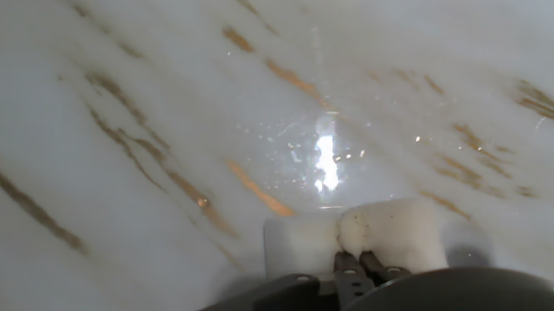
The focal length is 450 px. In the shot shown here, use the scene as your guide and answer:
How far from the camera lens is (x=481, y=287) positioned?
8.8 cm

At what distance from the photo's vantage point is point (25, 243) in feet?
0.756

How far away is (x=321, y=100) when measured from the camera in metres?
0.240

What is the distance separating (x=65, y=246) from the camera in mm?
230

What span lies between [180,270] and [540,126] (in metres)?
0.202

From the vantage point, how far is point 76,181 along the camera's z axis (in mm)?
235

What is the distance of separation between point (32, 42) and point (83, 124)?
0.180 ft

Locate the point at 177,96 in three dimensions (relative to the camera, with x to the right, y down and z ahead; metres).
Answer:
(-0.053, -0.032, 0.241)

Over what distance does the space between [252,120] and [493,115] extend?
127 millimetres

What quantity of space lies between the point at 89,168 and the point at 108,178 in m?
0.011

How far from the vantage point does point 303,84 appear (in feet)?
0.790

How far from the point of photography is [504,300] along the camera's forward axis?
0.083 meters

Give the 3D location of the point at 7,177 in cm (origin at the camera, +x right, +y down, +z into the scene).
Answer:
(-14.0, 1.2, 23.5)

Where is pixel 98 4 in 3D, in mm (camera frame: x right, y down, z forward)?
(-98, -83, 249)

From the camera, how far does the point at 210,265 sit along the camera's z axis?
228mm

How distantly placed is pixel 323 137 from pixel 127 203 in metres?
0.108

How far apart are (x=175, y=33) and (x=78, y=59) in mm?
54

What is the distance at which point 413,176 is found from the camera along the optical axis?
23.3cm
